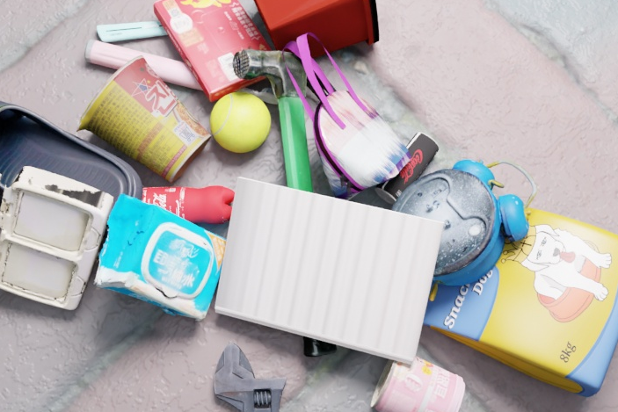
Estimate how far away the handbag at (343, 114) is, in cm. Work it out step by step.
Edges: (308, 33), (363, 190)
Real size ≈ 17.2 cm
Apparent size = √((363 − 308)² + (190 − 33)²) = 166 px
Focal length ≈ 810 px
Depth = focal length × real size / apparent size = 810 × 17.2 / 166 = 83.9 cm
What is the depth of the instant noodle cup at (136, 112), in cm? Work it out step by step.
Edges: (103, 87), (192, 158)
Real size ≈ 12.0 cm
Apparent size = √((192 − 103)² + (158 − 87)²) = 114 px
Depth = focal length × real size / apparent size = 810 × 12.0 / 114 = 85.3 cm
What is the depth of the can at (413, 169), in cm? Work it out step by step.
Edges: (430, 137), (388, 206)
Real size ≈ 8.9 cm
Apparent size = √((430 − 388)² + (206 − 137)²) = 81 px
Depth = focal length × real size / apparent size = 810 × 8.9 / 81 = 89.0 cm
